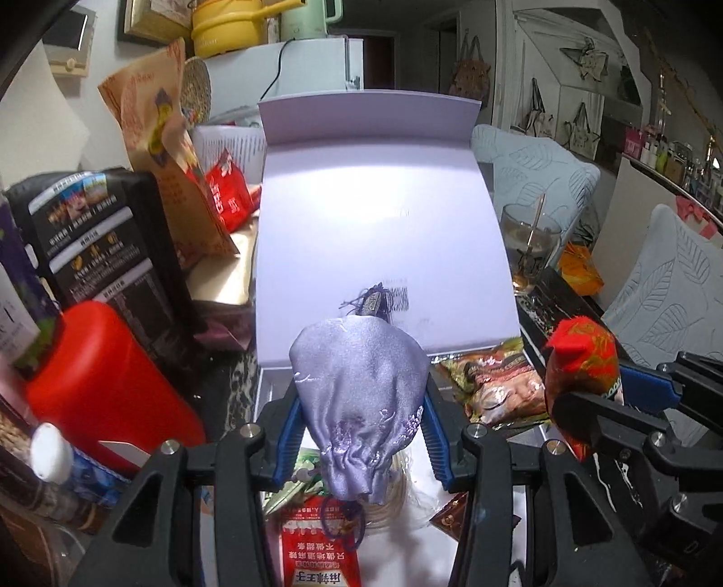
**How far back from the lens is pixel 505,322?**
~21.6 cm

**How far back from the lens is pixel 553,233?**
~28.2 cm

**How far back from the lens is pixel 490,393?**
~15.5 cm

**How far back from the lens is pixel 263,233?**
~22.3 cm

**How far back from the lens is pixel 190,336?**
~24.7 cm

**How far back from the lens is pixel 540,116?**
~126.1 cm

